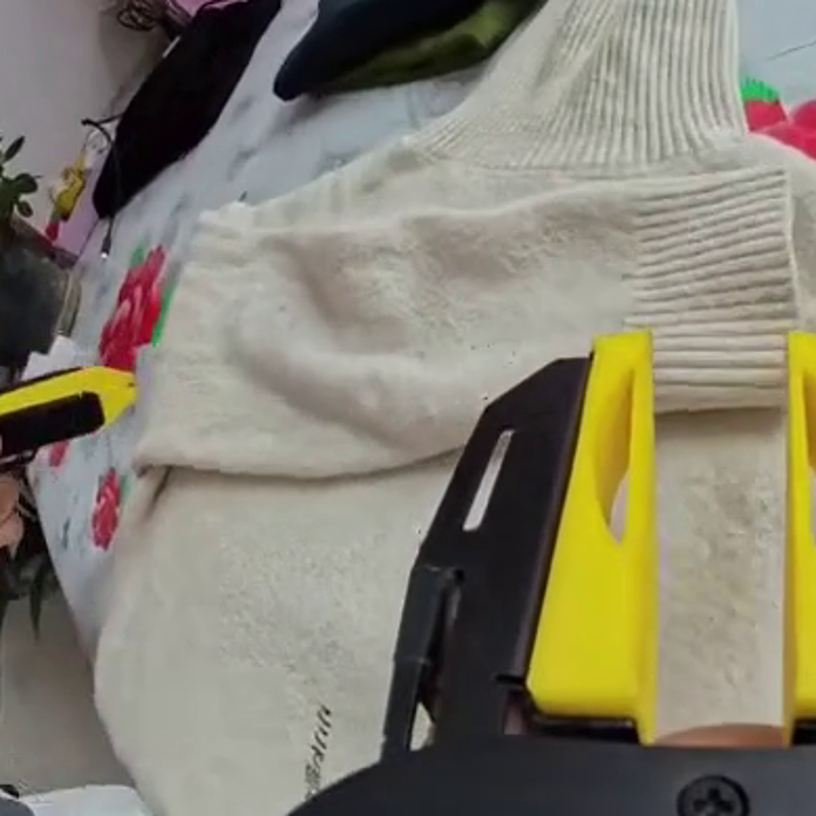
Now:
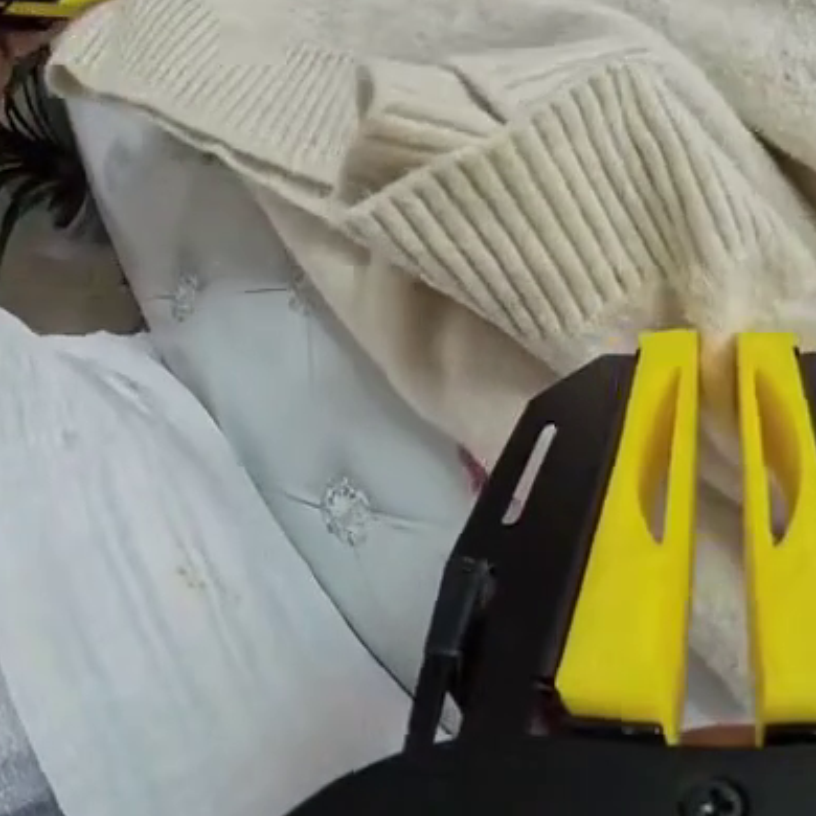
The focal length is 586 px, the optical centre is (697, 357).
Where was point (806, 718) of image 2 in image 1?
on the gripper
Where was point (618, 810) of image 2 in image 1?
on the gripper
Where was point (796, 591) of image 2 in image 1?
moved
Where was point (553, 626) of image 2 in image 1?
on the gripper
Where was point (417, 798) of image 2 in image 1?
on the gripper
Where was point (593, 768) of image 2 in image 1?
on the gripper
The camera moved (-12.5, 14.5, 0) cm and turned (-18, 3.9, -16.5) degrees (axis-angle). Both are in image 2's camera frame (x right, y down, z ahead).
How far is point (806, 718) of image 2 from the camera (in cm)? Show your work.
Same point in image 1: it moves with the camera, so can't triangulate
Depth: about 5.8 cm
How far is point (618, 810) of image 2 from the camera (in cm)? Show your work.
Same point in image 1: it moves with the camera, so can't triangulate
Depth: about 4.4 cm
